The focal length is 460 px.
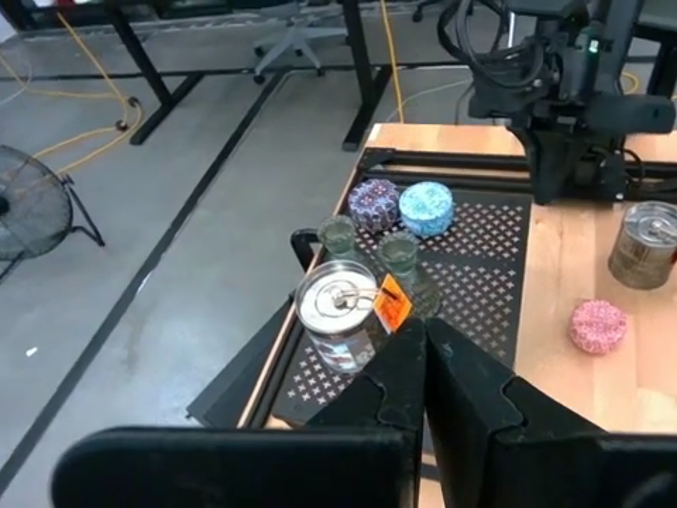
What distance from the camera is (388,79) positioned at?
8.750 feet

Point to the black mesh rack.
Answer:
[466, 288]

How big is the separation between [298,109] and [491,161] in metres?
2.055

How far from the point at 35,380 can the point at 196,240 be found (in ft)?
2.613

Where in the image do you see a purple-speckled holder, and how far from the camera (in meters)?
[374,202], 0.541 meters

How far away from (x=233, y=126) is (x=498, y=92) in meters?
2.513

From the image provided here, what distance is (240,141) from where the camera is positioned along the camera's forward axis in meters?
2.563

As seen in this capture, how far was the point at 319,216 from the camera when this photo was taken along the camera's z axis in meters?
2.033

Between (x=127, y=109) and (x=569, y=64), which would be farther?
(x=127, y=109)

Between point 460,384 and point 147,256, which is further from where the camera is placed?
point 147,256

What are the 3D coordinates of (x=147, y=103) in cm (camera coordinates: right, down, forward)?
(-122.9, -97.3, 306.8)

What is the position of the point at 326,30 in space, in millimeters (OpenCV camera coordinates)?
(-71, -1451, 2981)

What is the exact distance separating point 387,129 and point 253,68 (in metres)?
2.451

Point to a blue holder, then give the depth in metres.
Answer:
(426, 208), 0.516 metres

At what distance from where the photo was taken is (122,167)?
266.0 cm

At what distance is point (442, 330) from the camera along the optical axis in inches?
3.73

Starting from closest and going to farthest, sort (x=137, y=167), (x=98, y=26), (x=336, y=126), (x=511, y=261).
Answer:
1. (x=511, y=261)
2. (x=336, y=126)
3. (x=137, y=167)
4. (x=98, y=26)

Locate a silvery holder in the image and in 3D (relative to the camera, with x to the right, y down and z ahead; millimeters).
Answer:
[340,306], at (3, 46, 396)

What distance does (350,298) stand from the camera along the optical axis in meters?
0.398

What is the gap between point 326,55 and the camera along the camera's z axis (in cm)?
299.8

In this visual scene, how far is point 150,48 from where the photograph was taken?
3.696 meters
